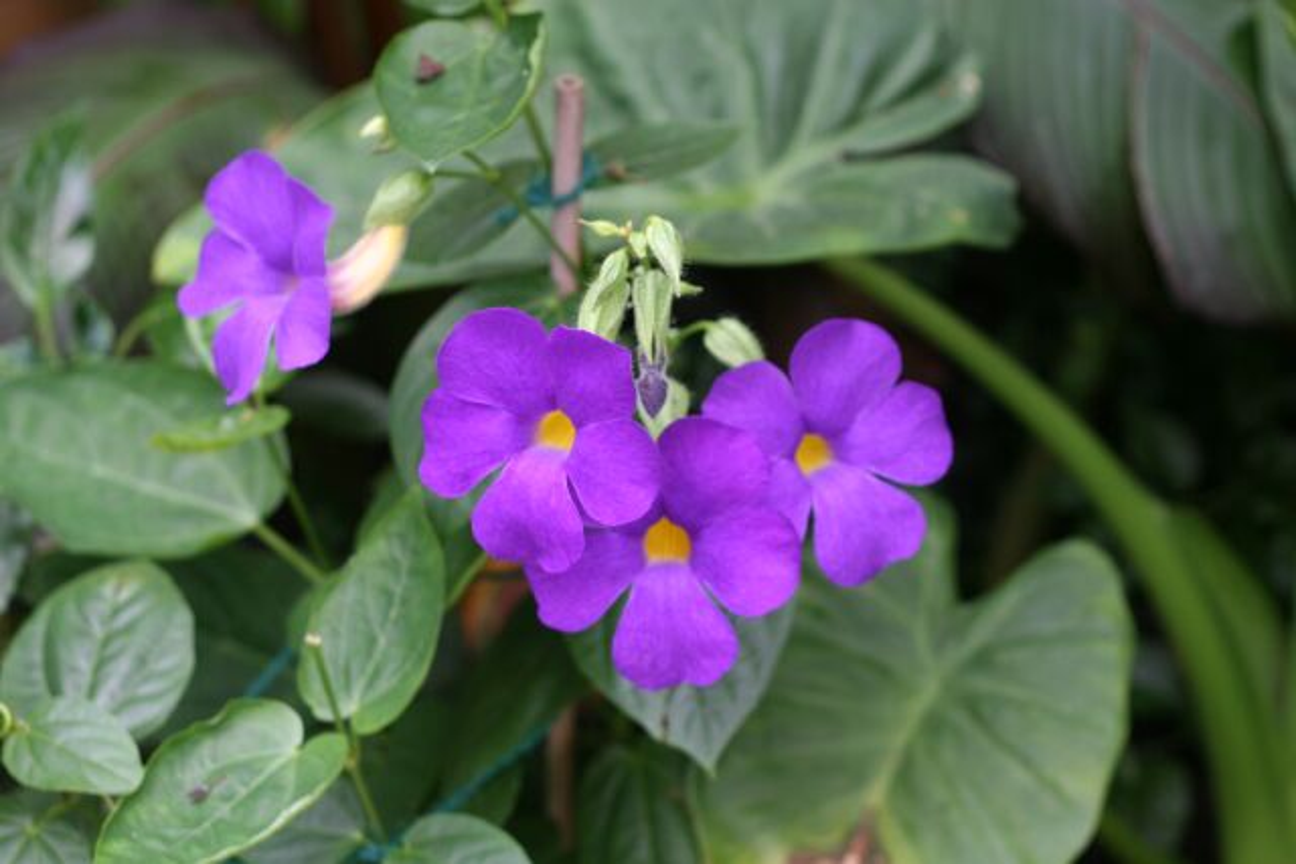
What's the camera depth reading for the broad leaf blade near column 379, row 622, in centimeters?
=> About 46.3 cm
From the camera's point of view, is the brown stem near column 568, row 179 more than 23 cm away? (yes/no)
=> Yes
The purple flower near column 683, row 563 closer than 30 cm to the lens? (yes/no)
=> No
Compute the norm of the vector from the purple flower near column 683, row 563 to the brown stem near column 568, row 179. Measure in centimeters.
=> About 10.4 cm
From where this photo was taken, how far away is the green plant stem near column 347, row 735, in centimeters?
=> About 45.4 cm
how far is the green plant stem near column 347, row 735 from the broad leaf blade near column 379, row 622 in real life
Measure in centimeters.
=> About 2.4 cm
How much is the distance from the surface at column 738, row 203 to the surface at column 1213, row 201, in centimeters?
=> About 15.3 cm
